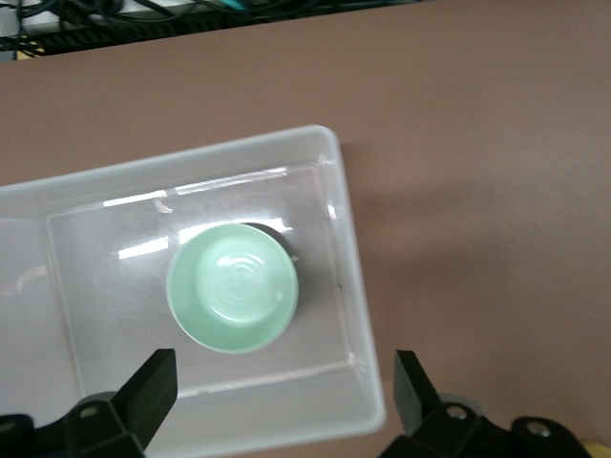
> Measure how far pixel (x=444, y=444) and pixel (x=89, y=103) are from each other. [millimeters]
436 mm
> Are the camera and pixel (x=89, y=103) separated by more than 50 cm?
no
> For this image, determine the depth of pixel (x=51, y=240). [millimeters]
387 mm
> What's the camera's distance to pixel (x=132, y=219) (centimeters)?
38.5 cm
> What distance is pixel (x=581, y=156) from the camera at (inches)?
14.6 in
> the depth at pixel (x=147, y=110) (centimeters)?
38.2 cm
